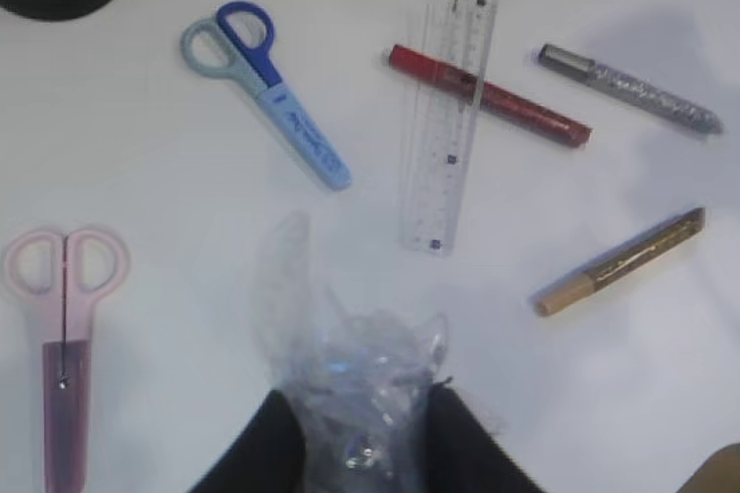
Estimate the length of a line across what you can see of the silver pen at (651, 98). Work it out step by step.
Physical span ≈ 12.8 cm
Opposite edges: (540, 51), (722, 128)
Span in the image = √((722 - 540)² + (128 - 51)²) = 198 px
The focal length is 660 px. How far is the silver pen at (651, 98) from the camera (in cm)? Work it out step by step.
Depth = focal length · physical span / span in the image = 660 · 12.8 / 198 = 42.7 cm
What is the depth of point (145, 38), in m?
0.357
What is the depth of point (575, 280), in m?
0.363
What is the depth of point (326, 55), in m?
0.380
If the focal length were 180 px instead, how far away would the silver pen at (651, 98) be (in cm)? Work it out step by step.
Depth = focal length · physical span / span in the image = 180 · 12.8 / 198 = 11.6 cm
